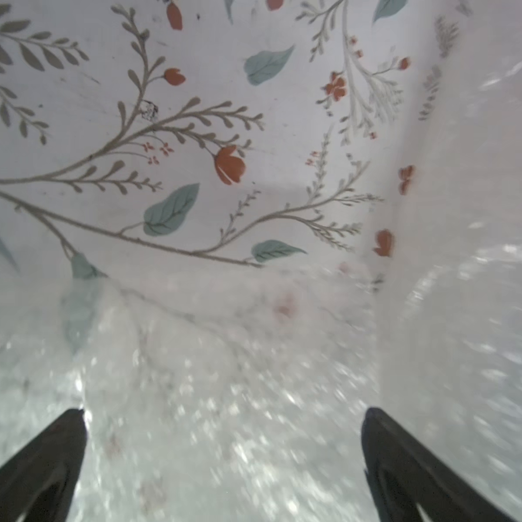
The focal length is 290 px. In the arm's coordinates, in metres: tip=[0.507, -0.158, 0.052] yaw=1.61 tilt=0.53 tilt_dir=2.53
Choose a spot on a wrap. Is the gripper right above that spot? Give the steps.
Wrap: at (195, 429)
Going straight down, the gripper lands at: (199, 365)
Offset right in the image: about -0.002 m
Offset up in the image: about -0.029 m
Image right, in the arm's axes = (cos(yaw), sin(yaw)) = (cos(1.61), sin(1.61)) = (-0.039, 0.999)
Image up, in the arm's axes = (-sin(yaw), cos(yaw)) = (-0.999, -0.039)
Move = offset right * image right + offset up * image up = -0.002 * (-0.039, 0.999) + (-0.029) * (-0.999, -0.039) = (0.029, -0.001) m
New position = tip + move = (0.507, -0.158) + (0.029, -0.001) = (0.536, -0.159) m
Length of the move = sqrt(0.029^2 + (-0.001)^2) = 0.029 m
Lined up (within 0.02 m)? 0.029 >= 0.02, so no
